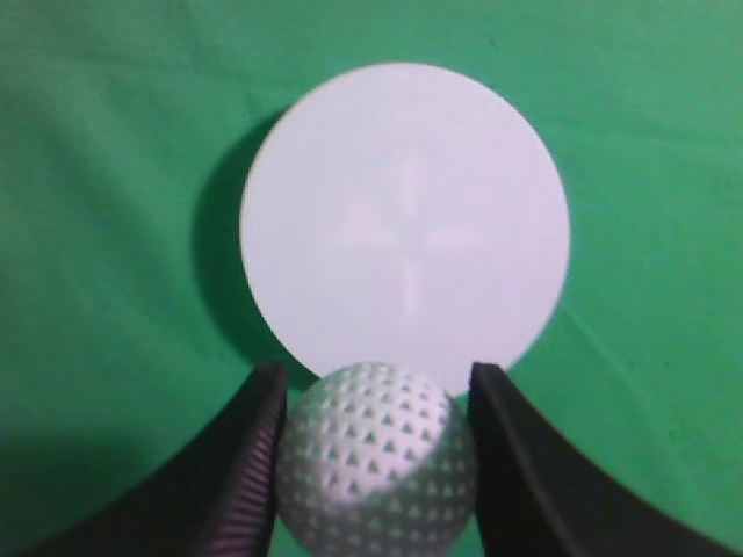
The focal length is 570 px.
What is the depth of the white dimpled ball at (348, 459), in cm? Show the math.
Physical span: about 3.4 cm
Opposite edges: (278, 459), (475, 459)
Span in pixels = 475 - 278 = 197 px
Distance from the camera = focal length * physical span / span in pixels = 570 * 3.4 / 197 = 9.8 cm
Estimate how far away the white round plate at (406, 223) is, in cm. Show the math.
Physical span: about 12.1 cm
Opposite edges: (242, 201), (568, 248)
Span in pixels = sqrt((568 - 242)^2 + (248 - 201)^2) = 329 px
Distance from the camera = focal length * physical span / span in pixels = 570 * 12.1 / 329 = 21.0 cm
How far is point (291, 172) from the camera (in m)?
0.209
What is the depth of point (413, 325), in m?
0.214
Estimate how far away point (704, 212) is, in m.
0.214
